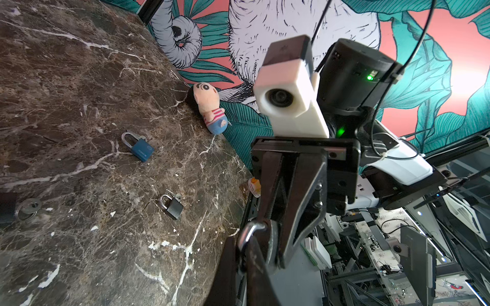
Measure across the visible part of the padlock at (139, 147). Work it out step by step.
Real span ~ 6.8 cm
Endpoints: (123, 133), (149, 156)
Span in the image = sqrt((149 - 123)**2 + (156 - 133)**2) = 35 px
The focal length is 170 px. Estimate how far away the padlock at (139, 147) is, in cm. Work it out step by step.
Distance from the camera = focal length * real span / span in the image = 170 * 6.8 / 35 = 33.0 cm
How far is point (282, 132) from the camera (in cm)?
17.5
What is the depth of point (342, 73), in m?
0.180
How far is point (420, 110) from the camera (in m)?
0.578
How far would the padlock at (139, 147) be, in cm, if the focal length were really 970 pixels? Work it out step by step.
Distance from the camera = focal length * real span / span in the image = 970 * 6.8 / 35 = 188.5 cm
